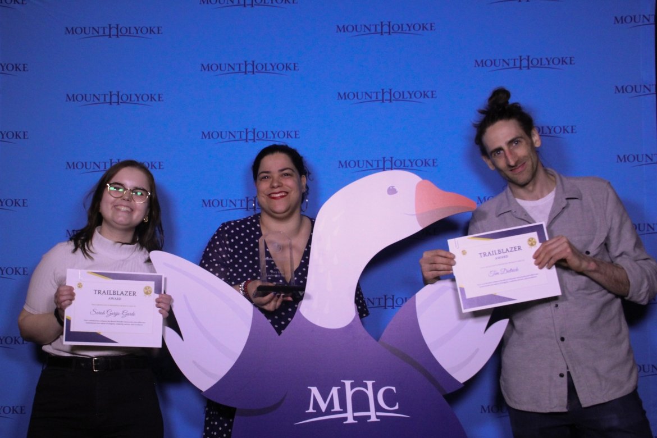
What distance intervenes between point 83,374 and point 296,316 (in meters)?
0.64

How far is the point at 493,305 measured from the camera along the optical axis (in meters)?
1.44

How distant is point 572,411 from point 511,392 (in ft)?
0.55

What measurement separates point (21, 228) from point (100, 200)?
0.64m

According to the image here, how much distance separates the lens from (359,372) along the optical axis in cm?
146

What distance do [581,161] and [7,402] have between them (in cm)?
246

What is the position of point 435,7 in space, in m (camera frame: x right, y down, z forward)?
(0.44, -0.87, 2.06)

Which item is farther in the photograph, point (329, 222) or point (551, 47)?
point (551, 47)

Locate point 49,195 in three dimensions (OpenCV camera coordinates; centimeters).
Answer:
(-112, -9, 201)

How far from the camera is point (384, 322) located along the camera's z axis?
1.97m

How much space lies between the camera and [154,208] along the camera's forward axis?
1.66m

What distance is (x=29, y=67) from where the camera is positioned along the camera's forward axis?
2.04 metres

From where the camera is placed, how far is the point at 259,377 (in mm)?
1423

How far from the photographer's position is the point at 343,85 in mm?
2043

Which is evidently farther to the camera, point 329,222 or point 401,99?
point 401,99

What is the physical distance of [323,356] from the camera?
145 centimetres

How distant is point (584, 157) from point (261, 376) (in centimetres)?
153

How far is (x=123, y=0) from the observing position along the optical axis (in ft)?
6.77

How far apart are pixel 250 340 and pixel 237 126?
95 centimetres

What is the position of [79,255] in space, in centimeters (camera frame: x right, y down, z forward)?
(-77, 11, 155)
